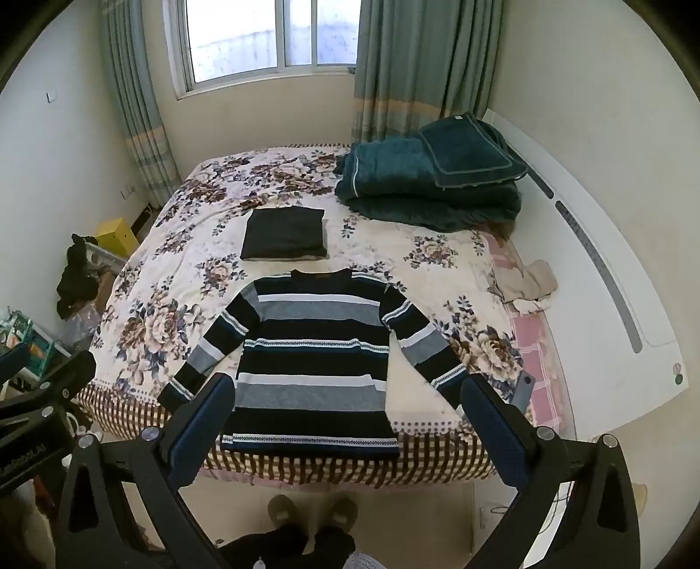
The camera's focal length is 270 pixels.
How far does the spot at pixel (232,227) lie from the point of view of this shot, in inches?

About 40.9 inches

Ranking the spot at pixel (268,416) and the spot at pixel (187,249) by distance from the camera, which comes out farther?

The spot at pixel (187,249)

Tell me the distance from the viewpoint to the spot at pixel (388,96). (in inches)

About 52.5 inches

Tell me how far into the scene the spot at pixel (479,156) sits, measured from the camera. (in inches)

About 34.7 inches

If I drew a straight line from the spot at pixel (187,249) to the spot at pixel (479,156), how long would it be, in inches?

About 48.8 inches

